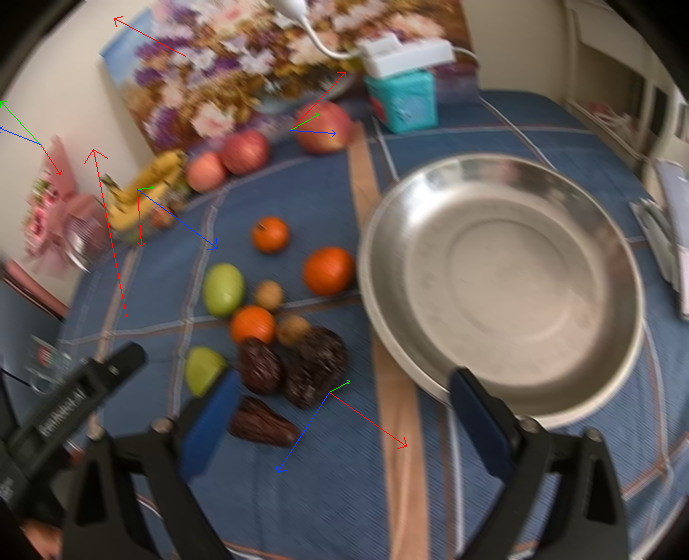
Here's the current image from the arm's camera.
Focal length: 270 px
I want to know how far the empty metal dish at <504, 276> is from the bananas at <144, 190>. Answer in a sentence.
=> From the empty metal dish at <504, 276> to the bananas at <144, 190> it is 0.536 m.
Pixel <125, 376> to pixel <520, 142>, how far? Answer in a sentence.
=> The direct distance between pixel <125, 376> and pixel <520, 142> works out to 0.458 m.
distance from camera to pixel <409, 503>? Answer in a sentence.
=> The distance from the camera to pixel <409, 503> is 0.124 m.
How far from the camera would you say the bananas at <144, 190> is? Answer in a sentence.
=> Along the camera's viewing axis, the bananas at <144, 190> is 0.344 m out.
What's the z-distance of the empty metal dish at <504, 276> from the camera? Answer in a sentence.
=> The empty metal dish at <504, 276> has a depth from the camera of 0.178 m.
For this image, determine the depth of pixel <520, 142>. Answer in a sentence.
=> The camera sees pixel <520, 142> at a depth of 0.243 m.
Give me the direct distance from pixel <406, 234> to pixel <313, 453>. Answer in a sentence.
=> The distance from pixel <406, 234> to pixel <313, 453> is 0.183 m.
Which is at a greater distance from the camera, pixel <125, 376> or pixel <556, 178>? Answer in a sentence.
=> Of the two, pixel <125, 376> and pixel <556, 178>, the farther is pixel <556, 178>.
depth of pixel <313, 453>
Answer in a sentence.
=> Pixel <313, 453> sits 0.157 m from the camera.
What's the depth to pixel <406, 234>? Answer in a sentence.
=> Measured from the camera, pixel <406, 234> is 0.211 m away.
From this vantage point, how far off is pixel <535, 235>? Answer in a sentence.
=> The range from the camera to pixel <535, 235> is 0.184 m.
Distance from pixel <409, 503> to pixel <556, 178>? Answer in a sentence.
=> Taking depth into account, pixel <556, 178> and pixel <409, 503> are 0.291 m apart.
